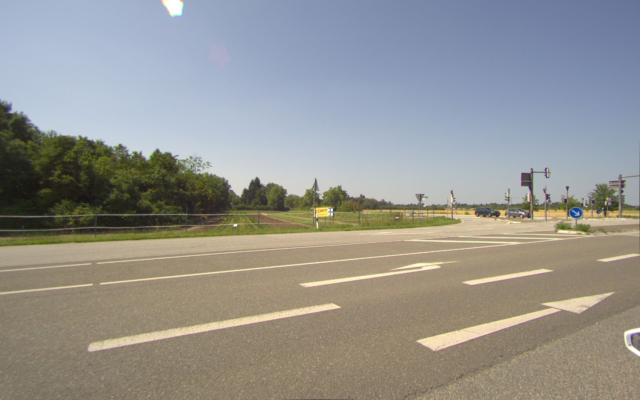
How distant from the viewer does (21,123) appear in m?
42.0

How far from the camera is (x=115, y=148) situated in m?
45.0

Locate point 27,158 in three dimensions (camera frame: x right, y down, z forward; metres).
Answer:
(-32.80, -4.67, 36.46)

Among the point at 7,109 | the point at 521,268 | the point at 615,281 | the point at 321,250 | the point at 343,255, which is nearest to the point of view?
the point at 615,281

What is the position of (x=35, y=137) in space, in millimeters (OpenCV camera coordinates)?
(-36086, -7881, 41335)

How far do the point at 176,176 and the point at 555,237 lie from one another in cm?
6347

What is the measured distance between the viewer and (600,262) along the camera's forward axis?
849cm

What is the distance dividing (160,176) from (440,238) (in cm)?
4923

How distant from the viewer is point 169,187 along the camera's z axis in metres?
53.3

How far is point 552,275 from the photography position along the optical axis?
22.6 ft

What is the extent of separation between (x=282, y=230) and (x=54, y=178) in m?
32.1

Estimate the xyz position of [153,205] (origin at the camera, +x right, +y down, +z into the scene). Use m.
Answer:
(-20.71, 0.39, 40.13)

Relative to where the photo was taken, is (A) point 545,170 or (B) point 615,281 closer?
(B) point 615,281

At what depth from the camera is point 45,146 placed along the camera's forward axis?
37.4 m

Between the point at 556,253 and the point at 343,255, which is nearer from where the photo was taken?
the point at 343,255

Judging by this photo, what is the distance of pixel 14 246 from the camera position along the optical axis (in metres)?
10.6

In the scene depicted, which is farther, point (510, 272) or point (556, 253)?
point (556, 253)

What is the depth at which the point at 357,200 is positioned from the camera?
76679 millimetres

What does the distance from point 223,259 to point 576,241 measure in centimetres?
1367

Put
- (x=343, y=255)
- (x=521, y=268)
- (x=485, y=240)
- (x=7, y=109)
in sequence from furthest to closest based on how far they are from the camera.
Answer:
(x=7, y=109) > (x=485, y=240) > (x=343, y=255) > (x=521, y=268)

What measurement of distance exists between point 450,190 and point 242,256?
130 feet

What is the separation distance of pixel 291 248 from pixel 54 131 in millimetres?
47861

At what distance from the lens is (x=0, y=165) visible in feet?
114
